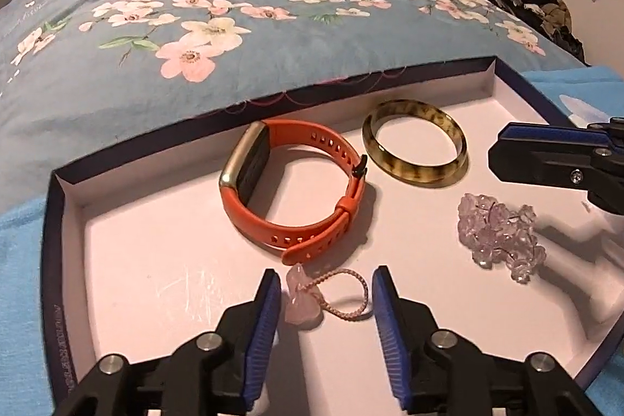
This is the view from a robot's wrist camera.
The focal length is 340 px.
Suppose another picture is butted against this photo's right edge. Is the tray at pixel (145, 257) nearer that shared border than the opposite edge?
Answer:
No
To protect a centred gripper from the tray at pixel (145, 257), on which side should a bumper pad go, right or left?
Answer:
Left
